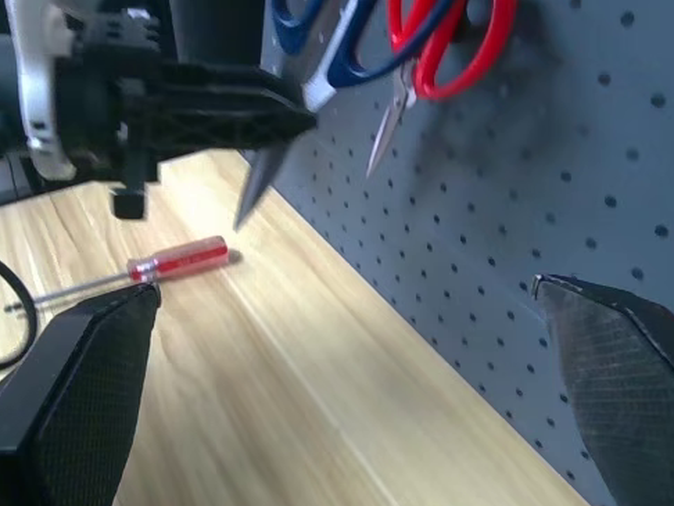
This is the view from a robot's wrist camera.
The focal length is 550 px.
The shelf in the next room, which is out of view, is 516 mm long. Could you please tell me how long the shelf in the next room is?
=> 516 mm
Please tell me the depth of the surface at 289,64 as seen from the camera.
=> 0.267 m
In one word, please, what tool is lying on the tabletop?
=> Screwdriver
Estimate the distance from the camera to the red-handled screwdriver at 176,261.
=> 0.457 m
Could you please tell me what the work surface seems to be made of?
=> Light-coloured wood
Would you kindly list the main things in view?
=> Scissors, screwdriver, pegboard, table, robot arm, gripper fingers
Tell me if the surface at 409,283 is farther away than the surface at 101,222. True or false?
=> false
